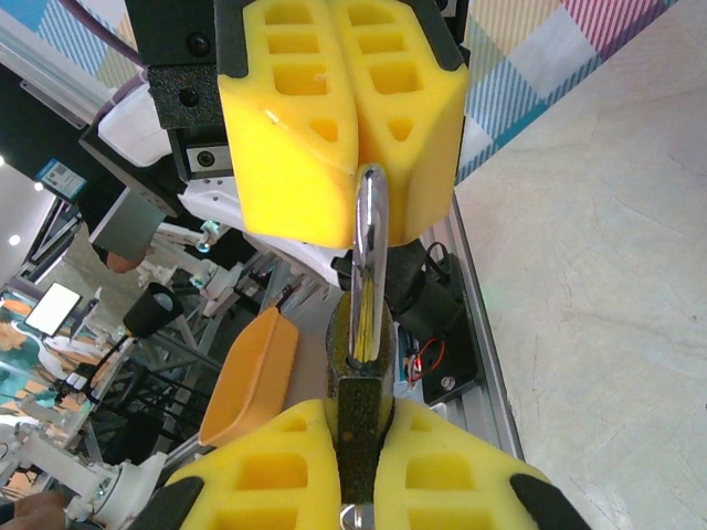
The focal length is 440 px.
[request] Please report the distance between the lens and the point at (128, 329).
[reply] 47.5in.
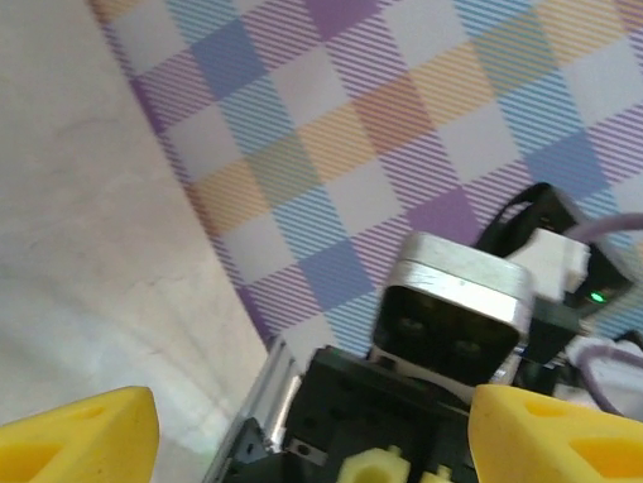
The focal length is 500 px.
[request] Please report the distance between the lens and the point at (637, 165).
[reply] 26.2in.
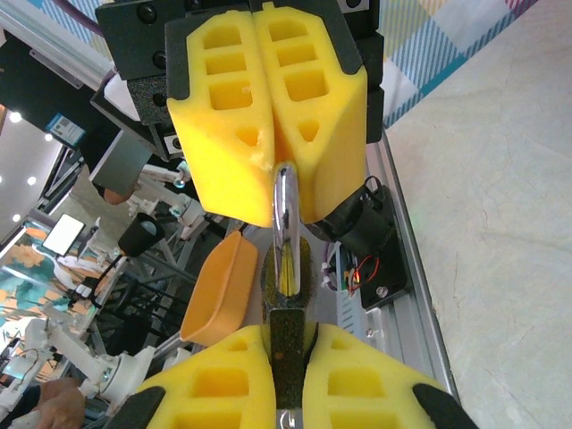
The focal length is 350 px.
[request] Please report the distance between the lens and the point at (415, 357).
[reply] 13.6in.
